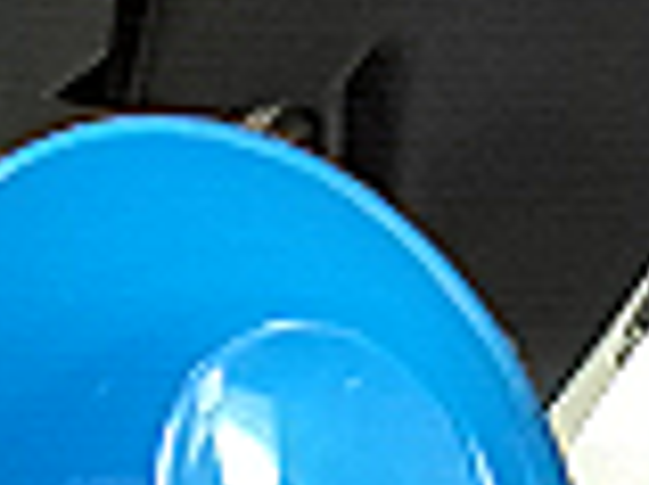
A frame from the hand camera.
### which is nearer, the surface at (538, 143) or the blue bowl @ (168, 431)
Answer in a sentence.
The surface at (538, 143) and the blue bowl @ (168, 431) differ in depth, and the closer of them is the blue bowl @ (168, 431).

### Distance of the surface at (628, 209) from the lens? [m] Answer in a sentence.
Looking through the camera, the surface at (628, 209) is about 0.366 m away.

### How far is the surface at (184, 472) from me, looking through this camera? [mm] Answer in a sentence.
In camera coordinates, the surface at (184, 472) has a depth of 207 mm.

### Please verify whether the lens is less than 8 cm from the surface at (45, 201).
No.

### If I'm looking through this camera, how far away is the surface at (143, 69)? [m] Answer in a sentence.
The surface at (143, 69) is at a depth of 0.556 m.

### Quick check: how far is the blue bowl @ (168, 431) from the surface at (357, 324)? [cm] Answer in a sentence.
As the crow flies, the blue bowl @ (168, 431) to the surface at (357, 324) is 6.7 cm.

